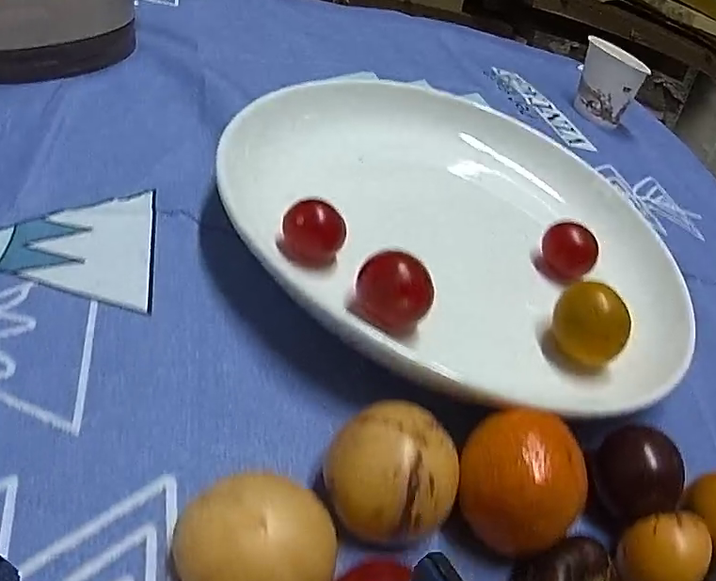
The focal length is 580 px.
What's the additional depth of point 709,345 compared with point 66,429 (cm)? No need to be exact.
15 centimetres

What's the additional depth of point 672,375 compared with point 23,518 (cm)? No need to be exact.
8 centimetres

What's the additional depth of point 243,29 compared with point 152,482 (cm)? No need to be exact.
34 centimetres

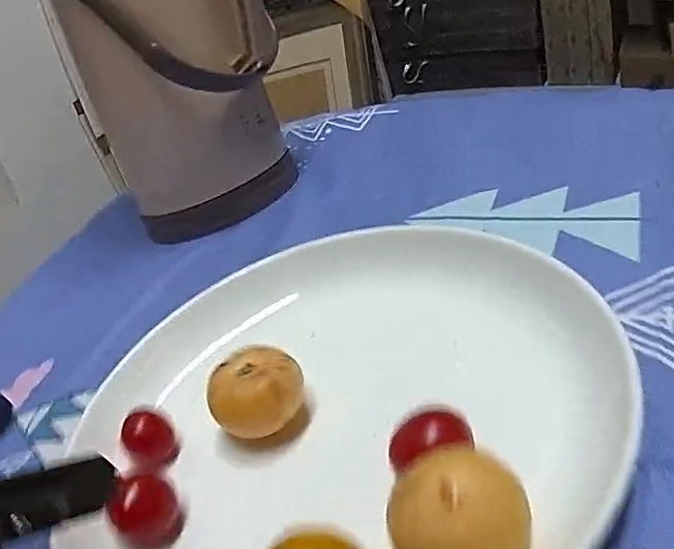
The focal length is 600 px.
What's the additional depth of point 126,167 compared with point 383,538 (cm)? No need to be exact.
32 centimetres

